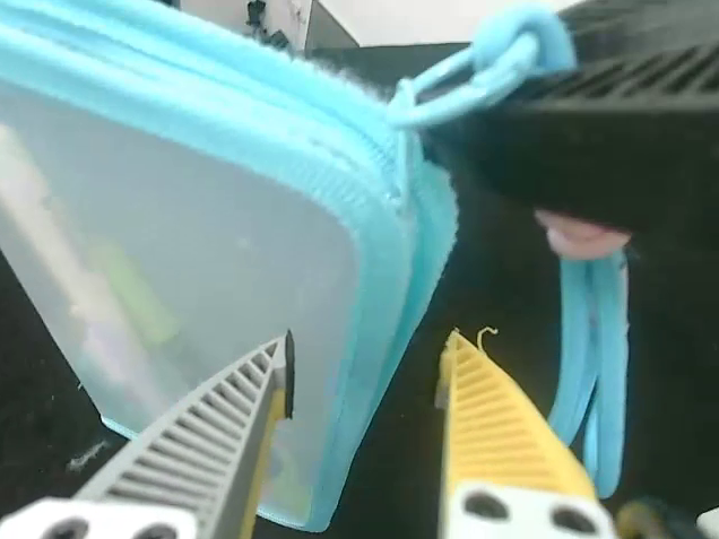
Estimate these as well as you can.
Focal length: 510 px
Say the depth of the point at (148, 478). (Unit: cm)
The estimated depth of the point at (148, 478) from the camera is 7.6 cm.
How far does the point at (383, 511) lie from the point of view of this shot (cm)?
The point at (383, 511) is at a depth of 26.3 cm.
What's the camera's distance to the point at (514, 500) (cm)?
The point at (514, 500) has a depth from the camera of 8.0 cm.
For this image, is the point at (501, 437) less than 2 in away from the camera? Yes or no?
No
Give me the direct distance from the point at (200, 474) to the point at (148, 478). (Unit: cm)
From the point at (200, 474) to the point at (148, 478) it is 0.8 cm.
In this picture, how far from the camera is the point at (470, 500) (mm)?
In this image, the depth of the point at (470, 500) is roughly 81 mm.
